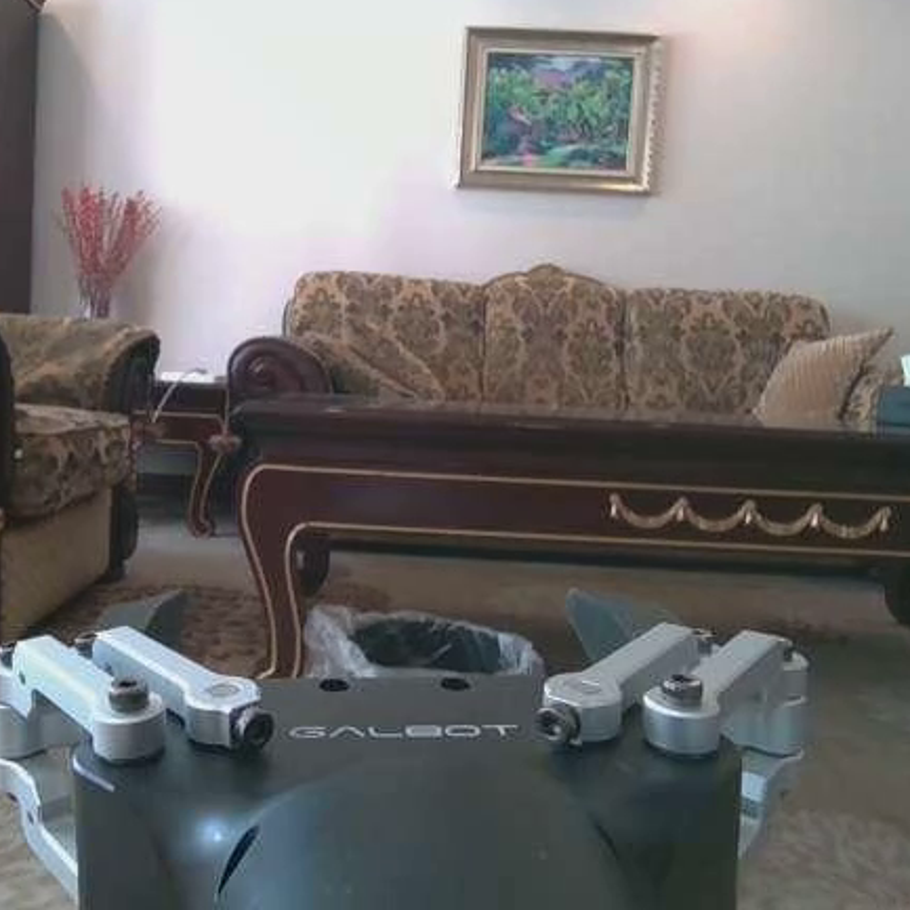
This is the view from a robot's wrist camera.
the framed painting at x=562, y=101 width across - 76.8 cm
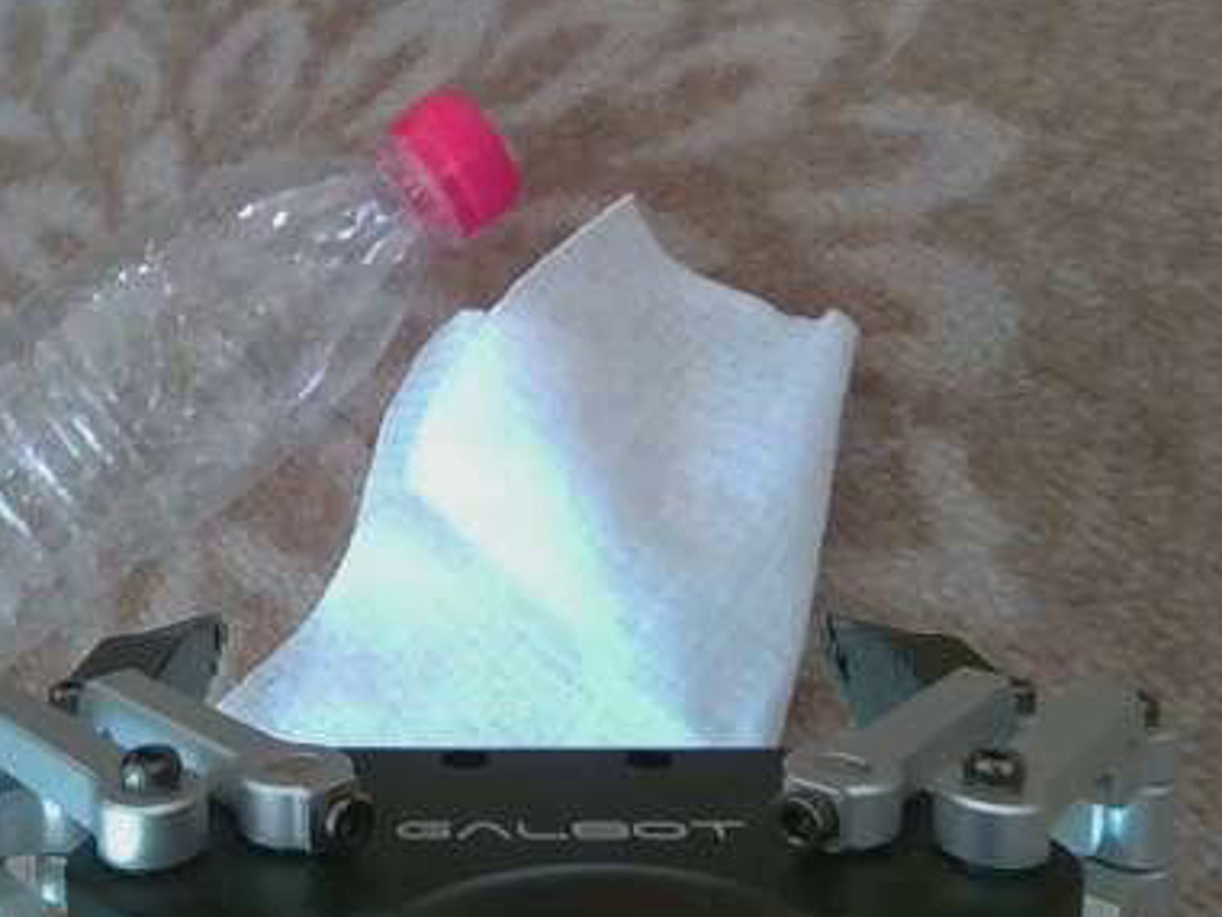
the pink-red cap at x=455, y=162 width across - 2.4 cm
